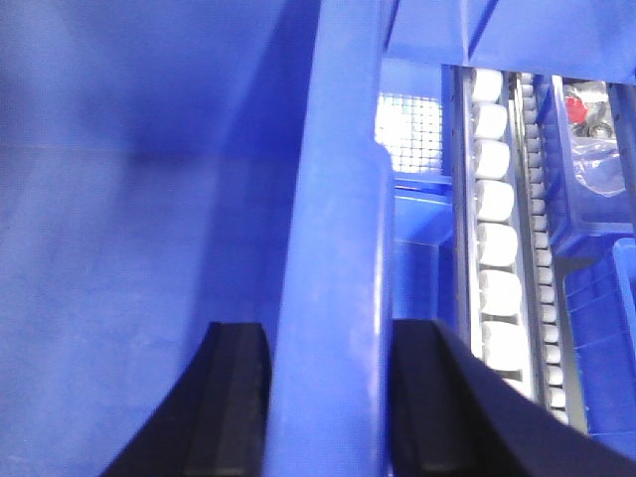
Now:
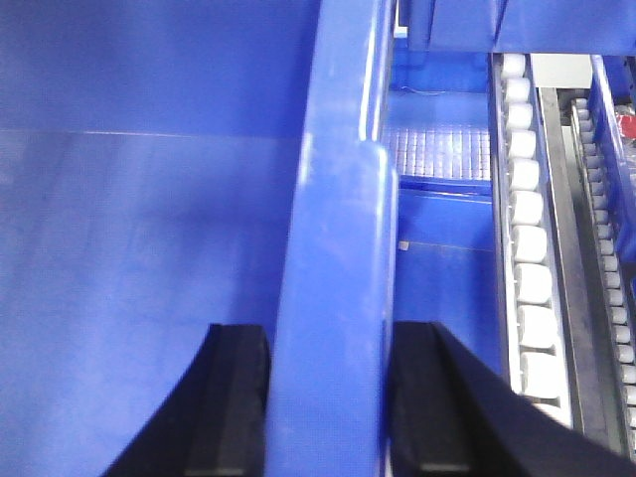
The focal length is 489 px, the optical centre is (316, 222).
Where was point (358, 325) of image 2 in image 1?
moved
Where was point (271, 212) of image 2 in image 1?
[234, 261]
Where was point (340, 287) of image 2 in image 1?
moved
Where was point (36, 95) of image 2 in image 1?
out of view
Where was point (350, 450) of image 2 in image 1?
moved
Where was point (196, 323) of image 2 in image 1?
[158, 388]
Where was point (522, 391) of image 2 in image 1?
hidden
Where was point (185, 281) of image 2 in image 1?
[143, 342]
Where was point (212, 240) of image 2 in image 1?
[171, 295]
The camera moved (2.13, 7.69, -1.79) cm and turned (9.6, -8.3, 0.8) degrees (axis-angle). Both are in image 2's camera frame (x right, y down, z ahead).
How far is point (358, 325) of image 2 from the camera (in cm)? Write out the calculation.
Match in image 1: it moved, so can't triangulate
Depth by eye ≈ 9.6 cm
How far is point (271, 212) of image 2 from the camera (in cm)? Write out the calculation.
Match in image 1: (234, 261)
Lens distortion: small
Without the rotation = (234, 261) rotated by (-9.6, 8.3, -0.8) degrees = (306, 345)
Shift in y = 345 − 212 = 133 px
Pixels from centre = 345 − 222 = 123 px
Depth = (focal length × move down − pixels from centre × move ahead) / shift = (489 × 7.69 − 123 × (-1.79)) / 133 = (3760.41 − (-220.17)) / 133 = 3980.58 / 133 = 29.9 cm
